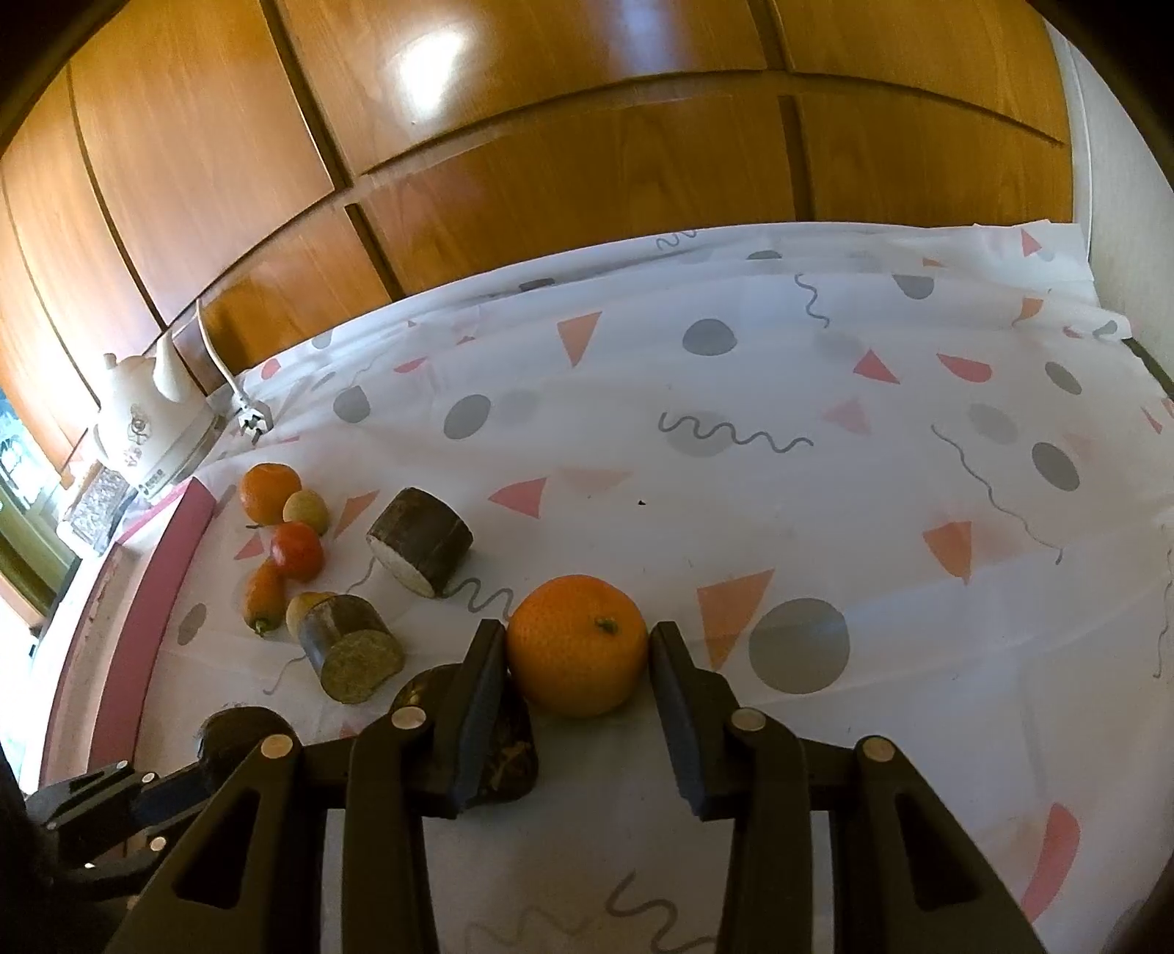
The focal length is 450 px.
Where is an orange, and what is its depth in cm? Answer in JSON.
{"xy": [577, 646], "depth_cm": 10.6}
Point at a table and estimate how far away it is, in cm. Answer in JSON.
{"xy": [844, 456], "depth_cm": 15.5}
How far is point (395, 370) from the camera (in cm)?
26.4
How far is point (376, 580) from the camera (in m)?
0.18
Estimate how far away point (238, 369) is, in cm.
44.6
